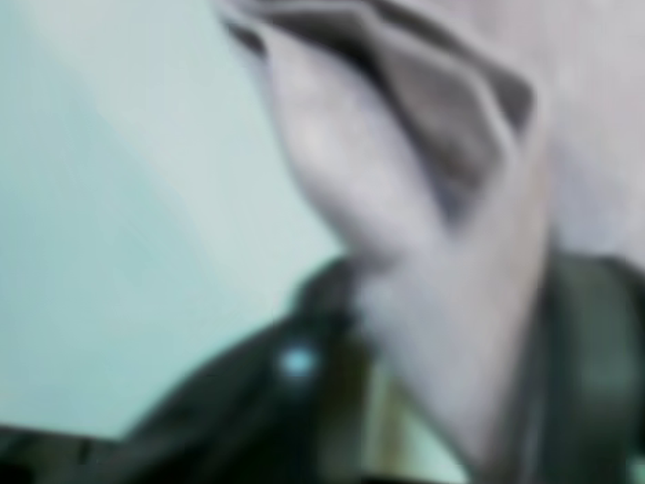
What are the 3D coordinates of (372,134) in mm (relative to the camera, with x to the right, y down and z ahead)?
(8, -16, 118)

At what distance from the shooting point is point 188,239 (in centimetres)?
15.2

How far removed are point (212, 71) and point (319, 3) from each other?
28 mm

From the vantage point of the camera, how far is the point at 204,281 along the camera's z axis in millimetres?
152

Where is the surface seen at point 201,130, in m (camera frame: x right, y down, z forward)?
(-0.021, -0.019, 0.146)

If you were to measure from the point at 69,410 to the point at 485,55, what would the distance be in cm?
11.9

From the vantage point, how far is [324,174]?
0.390 feet

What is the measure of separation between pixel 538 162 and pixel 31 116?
3.98 inches

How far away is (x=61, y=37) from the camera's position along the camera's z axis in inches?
6.12

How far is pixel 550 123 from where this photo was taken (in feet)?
0.369

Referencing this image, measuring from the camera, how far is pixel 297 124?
121mm

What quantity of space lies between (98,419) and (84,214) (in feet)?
0.147

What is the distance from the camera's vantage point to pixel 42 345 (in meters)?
0.173

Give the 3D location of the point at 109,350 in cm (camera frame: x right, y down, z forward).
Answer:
(-4.3, 2.3, 16.6)

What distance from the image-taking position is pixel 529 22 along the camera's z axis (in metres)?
0.112

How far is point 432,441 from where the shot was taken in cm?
13.2

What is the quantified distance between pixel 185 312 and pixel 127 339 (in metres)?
0.016

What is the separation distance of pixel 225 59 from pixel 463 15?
45 millimetres
